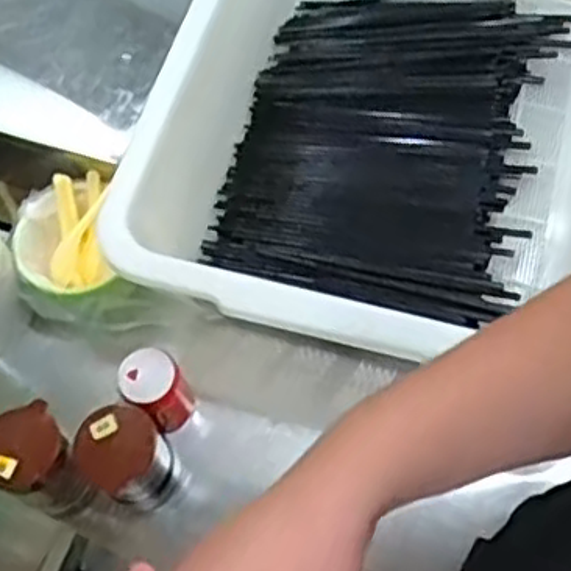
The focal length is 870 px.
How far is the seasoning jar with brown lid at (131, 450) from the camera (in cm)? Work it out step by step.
Endpoints: (91, 412), (157, 505)
Actual span ≈ 9.0 cm
Span in pixels = √((157 - 91)² + (505 - 412)²) = 114 px
Distance = focal length · actual span / span in pixels = 870 · 9.0 / 114 = 68.7 cm
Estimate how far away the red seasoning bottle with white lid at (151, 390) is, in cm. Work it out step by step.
Endpoints: (123, 358), (192, 414)
Actual span ≈ 7.4 cm
Span in pixels = √((192 - 123)² + (414 - 358)²) = 89 px
Distance = focal length · actual span / span in pixels = 870 · 7.4 / 89 = 72.3 cm
